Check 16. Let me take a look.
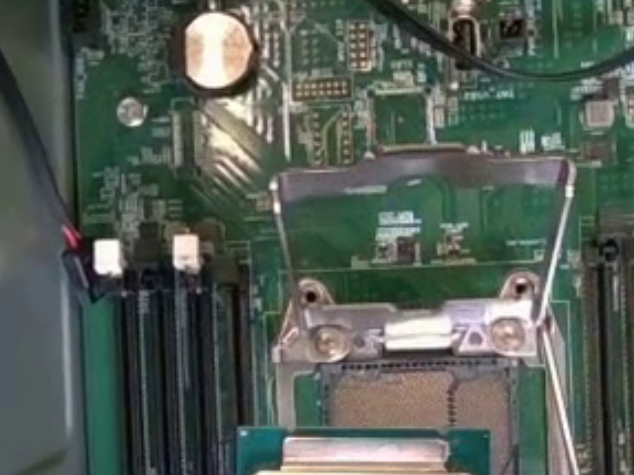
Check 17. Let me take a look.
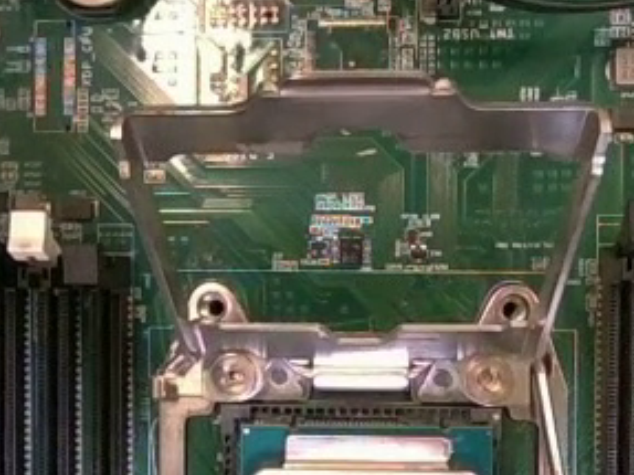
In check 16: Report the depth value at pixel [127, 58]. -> Around 24.1 cm.
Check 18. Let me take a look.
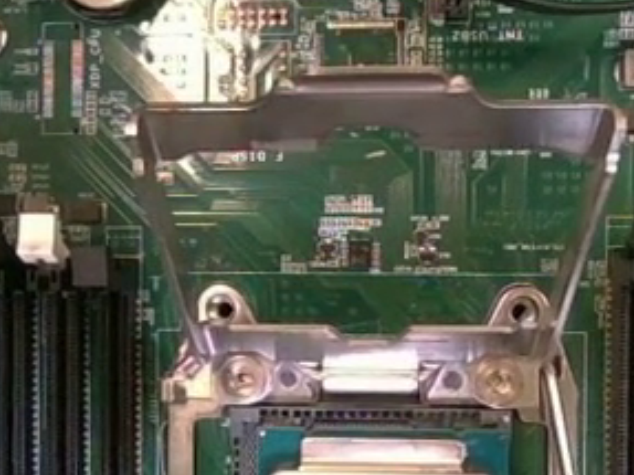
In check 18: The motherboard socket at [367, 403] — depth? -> Maybe 15.7 cm.
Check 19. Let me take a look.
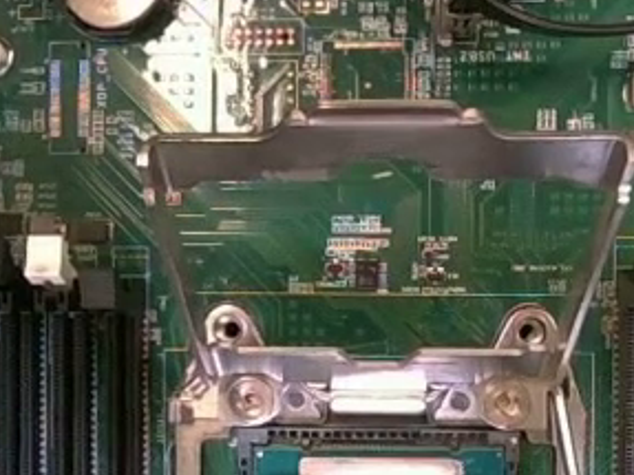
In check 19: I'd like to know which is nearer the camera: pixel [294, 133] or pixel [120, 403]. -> Pixel [294, 133] is closer.
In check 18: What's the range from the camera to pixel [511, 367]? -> About 15.3 cm from the camera.
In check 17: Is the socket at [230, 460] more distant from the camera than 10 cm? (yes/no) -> Yes.
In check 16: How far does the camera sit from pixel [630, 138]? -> The depth is 23.0 cm.
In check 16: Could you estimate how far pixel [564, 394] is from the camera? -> Estimated at 22.6 cm.
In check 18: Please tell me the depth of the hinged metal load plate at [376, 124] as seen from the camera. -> 10.6 cm.
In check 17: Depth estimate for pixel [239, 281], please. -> 16.5 cm, roughly.
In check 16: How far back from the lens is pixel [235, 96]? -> 23.8 cm from the camera.
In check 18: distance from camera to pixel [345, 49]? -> Close to 16.7 cm.
